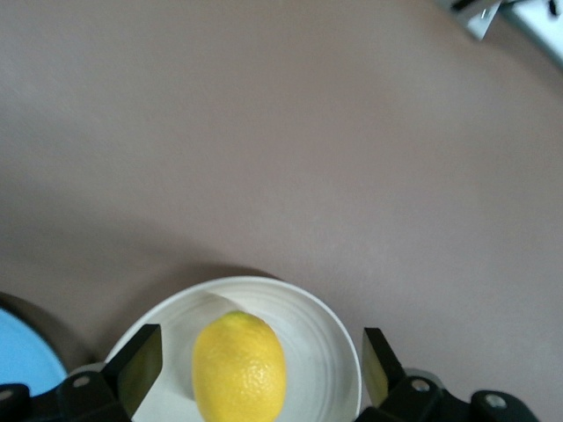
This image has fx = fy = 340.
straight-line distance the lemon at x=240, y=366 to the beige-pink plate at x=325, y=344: 94 mm
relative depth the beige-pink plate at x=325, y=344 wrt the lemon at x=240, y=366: 73 mm
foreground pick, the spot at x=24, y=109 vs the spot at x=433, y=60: the spot at x=24, y=109
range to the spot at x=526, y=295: 353 mm
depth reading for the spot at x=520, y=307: 350 mm
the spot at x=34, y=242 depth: 221 mm
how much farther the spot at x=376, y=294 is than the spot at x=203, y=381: 105 mm
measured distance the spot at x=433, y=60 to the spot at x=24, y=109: 322 mm
